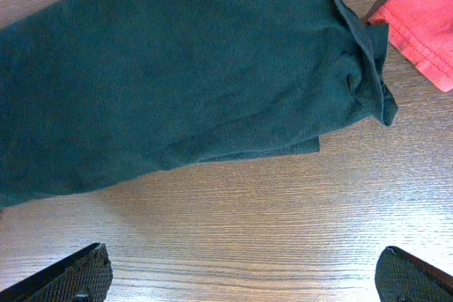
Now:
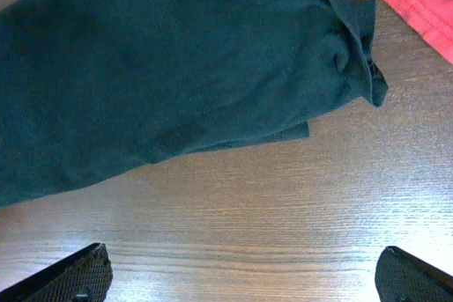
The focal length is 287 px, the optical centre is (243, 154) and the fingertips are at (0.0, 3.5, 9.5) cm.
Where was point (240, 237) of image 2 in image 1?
[242, 254]
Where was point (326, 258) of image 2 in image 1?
[326, 276]
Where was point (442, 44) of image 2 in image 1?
[434, 73]
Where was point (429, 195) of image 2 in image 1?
[425, 214]
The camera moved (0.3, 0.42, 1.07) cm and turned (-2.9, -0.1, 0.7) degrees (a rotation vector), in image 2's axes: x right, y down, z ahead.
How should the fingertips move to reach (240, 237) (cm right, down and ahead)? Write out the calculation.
Same point in image 1: (242, 254)
Lens distortion: small
Without the rotation = (242, 254) rotated by (2.9, 0.1, -0.7) degrees = (244, 238)
Parallax in x = 244 - 240 = 4 px, too small to triangulate
Depth ~ 28.4 cm
Right of the camera = (x - centre x) * depth / focal length = (240 - 243) * 28.4 / 287 = -0.3 cm
Down from the camera = (y - centre y) * depth / focal length = (237 - 154) * 28.4 / 287 = 8.2 cm
Offset = (right, down, depth) - fingertips = (-0.3, 8.2, 28.4) - (0.0, 3.5, 9.5) = (-0.3, 4.7, 18.9) cm
Between the fingers? no
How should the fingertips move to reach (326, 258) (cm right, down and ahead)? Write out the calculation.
Same point in image 1: (326, 276)
Lens distortion: small
Without the rotation = (326, 276) rotated by (2.9, 0.1, -0.7) degrees = (326, 258)
Parallax in x = 326 - 326 = 0 px, too small to triangulate
Depth ~ 26.9 cm
Right of the camera = (x - centre x) * depth / focal length = (326 - 243) * 26.9 / 287 = 7.8 cm
Down from the camera = (y - centre y) * depth / focal length = (258 - 154) * 26.9 / 287 = 9.7 cm
Offset = (right, down, depth) - fingertips = (7.8, 9.7, 26.9) - (0.0, 3.5, 9.5) = (7.8, 6.2, 17.4) cm
Between the fingers? no
